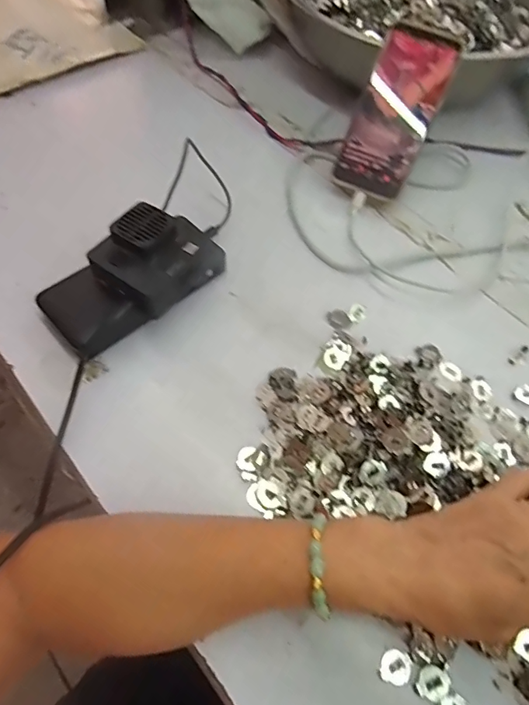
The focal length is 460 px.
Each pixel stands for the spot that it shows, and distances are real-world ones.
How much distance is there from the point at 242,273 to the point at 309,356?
103mm

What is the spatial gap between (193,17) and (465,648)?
2.521 feet

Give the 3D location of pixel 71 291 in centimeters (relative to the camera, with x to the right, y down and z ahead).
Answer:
(-16.2, -5.1, 38.5)

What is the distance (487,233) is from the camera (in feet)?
1.541

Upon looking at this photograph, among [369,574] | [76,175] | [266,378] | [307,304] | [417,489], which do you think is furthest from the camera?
[76,175]

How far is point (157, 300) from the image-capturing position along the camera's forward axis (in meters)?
0.364

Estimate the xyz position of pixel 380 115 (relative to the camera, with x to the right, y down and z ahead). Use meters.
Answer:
(0.117, -0.238, 0.466)

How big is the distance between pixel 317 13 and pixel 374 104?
0.221m

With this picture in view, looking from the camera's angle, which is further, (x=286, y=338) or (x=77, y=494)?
(x=286, y=338)

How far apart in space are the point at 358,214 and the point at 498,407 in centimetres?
23.6

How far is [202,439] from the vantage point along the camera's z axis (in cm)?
34.8

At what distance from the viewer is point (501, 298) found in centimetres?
43.0

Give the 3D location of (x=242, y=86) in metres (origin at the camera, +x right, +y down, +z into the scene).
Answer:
(-0.029, -0.348, 0.607)

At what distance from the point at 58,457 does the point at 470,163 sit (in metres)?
0.507

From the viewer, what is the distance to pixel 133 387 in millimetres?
363

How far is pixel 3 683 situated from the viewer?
231 millimetres

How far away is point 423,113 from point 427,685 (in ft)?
1.571

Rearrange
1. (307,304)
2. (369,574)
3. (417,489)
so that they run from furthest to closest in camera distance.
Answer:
(307,304), (417,489), (369,574)

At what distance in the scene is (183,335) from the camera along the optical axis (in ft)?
1.269

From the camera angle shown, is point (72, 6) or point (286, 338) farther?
point (72, 6)

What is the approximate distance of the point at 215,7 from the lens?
0.615m

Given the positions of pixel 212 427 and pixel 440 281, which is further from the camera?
pixel 440 281

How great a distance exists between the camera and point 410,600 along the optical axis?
23.9cm
